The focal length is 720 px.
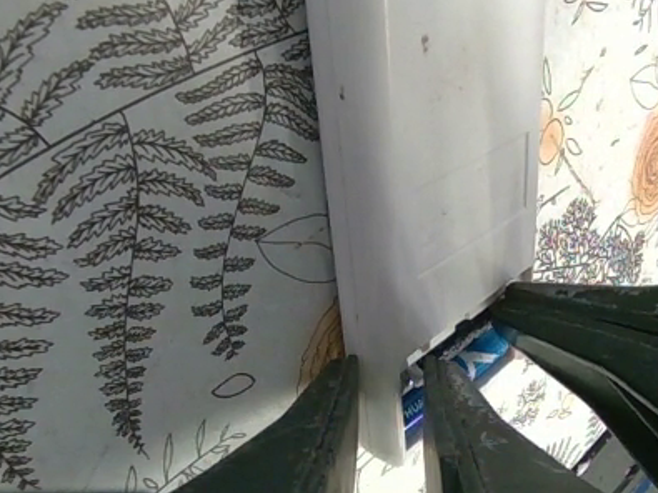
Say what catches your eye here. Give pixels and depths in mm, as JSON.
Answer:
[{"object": "remote", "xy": [425, 99], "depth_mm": 124}]

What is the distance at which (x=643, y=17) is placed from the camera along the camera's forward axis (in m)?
0.207

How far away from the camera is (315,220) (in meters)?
0.139

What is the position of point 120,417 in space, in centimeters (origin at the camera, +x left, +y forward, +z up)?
(3.4, 12.1, -2.8)

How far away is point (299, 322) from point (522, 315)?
0.049m

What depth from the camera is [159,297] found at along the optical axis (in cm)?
12.0

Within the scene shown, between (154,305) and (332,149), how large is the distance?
4.0 centimetres

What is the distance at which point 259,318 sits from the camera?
0.136 m

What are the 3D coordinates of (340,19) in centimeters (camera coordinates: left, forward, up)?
(-0.2, 11.5, 3.5)

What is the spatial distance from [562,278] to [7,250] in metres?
0.163

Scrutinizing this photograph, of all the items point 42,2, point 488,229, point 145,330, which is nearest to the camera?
point 42,2

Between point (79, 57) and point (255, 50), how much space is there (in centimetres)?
2.9

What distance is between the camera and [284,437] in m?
0.097

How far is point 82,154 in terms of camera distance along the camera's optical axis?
105 mm

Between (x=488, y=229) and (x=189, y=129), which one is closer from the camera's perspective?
(x=189, y=129)

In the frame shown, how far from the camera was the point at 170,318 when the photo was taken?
12.2 centimetres

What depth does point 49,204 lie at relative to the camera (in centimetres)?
10.4

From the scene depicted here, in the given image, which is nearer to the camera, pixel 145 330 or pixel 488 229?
pixel 145 330
